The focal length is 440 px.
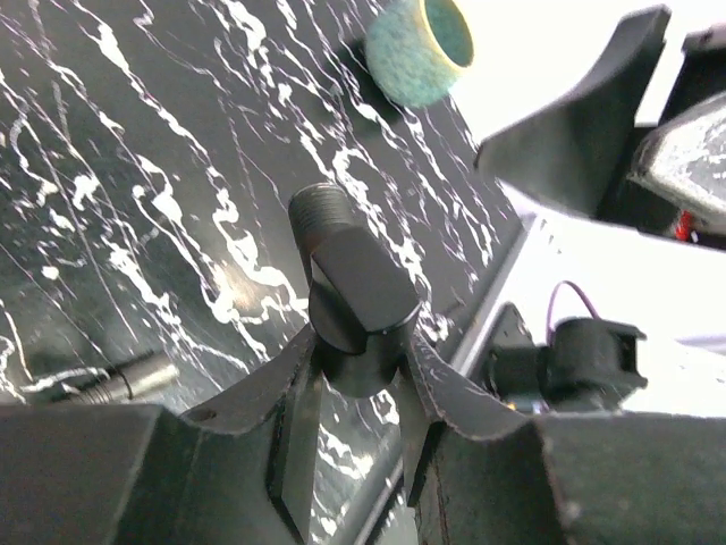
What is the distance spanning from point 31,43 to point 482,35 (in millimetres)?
504

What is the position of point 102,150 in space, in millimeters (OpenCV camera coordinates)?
(-161, -78, 270)

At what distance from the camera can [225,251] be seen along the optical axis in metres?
0.31

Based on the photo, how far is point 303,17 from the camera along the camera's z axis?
41.9cm

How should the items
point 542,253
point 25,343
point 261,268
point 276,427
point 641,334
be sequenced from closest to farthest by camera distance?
1. point 276,427
2. point 25,343
3. point 261,268
4. point 641,334
5. point 542,253

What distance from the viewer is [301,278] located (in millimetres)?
354

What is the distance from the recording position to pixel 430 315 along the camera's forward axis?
45.7 cm

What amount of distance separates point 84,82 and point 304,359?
0.874 ft

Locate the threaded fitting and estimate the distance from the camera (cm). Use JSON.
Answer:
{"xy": [349, 278], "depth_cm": 10.4}

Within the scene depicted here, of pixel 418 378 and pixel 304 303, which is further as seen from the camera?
pixel 304 303

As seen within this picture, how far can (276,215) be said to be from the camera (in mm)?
350

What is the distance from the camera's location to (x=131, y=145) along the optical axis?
0.926 ft

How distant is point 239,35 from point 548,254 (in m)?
0.54

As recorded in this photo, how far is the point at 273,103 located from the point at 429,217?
20.8cm

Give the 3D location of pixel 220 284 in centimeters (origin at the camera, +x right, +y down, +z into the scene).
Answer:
(-10.0, 0.5, 30.6)

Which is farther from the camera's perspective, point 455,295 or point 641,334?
point 455,295

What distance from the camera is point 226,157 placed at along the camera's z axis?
1.081 feet

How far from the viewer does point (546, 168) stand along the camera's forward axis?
0.625 ft
